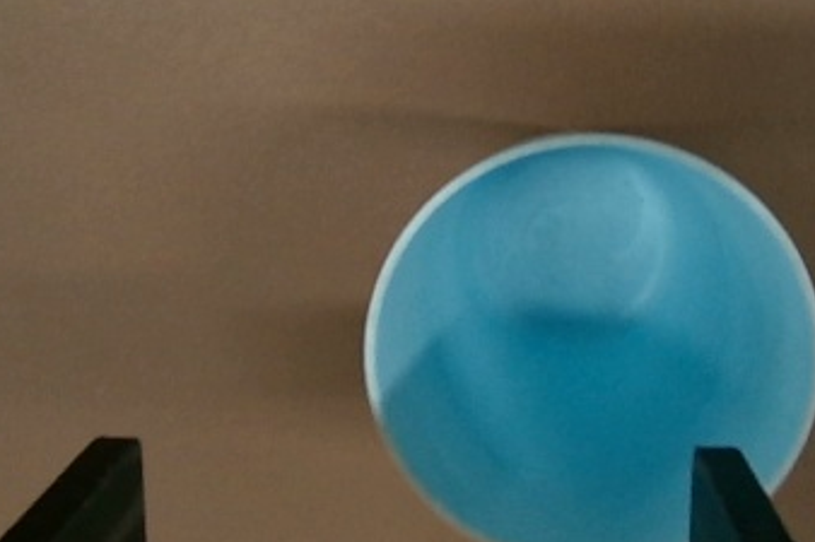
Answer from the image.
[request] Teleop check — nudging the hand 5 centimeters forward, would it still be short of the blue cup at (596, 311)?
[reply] yes
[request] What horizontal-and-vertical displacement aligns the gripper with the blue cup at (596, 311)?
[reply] right 4.0 centimeters, up 1.1 centimeters
